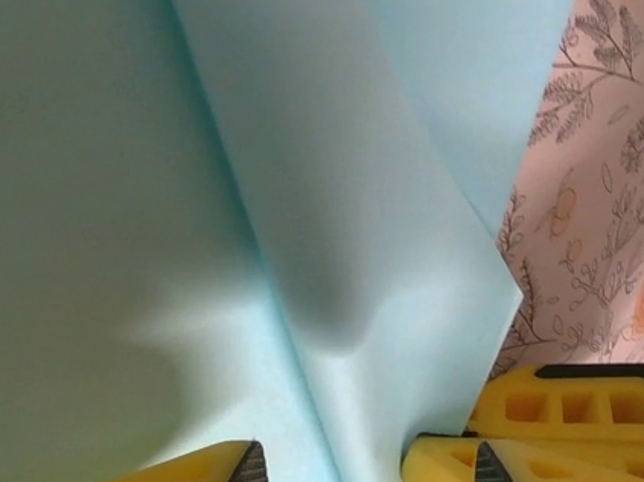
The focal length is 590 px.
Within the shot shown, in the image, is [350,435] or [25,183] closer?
[25,183]

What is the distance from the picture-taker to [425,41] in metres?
0.103

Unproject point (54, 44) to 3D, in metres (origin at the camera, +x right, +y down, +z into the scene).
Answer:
(-0.030, -0.022, 0.069)

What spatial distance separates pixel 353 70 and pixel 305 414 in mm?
67

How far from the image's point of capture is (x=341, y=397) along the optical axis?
11.6 cm

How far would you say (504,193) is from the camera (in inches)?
5.29

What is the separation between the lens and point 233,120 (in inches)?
3.31

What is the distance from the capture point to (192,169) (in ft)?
0.277

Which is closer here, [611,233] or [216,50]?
[216,50]

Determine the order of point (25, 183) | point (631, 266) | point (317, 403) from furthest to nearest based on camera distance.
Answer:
point (631, 266) > point (317, 403) > point (25, 183)

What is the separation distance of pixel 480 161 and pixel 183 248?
0.067 meters

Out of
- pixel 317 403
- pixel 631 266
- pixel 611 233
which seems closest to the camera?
pixel 317 403

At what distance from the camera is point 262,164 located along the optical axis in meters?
0.089

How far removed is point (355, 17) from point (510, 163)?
58mm

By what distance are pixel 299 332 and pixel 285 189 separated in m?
0.028

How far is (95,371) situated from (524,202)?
10.4cm

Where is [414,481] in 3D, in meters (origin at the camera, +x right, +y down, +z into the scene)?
(0.022, 0.056, 0.136)

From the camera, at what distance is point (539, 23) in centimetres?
12.1

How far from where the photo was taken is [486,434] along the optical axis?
0.136 meters

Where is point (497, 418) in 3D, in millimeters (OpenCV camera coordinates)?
(42, 43, 139)

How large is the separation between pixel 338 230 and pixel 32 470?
0.189 feet

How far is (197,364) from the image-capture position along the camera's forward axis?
97 millimetres

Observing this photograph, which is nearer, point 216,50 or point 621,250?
point 216,50
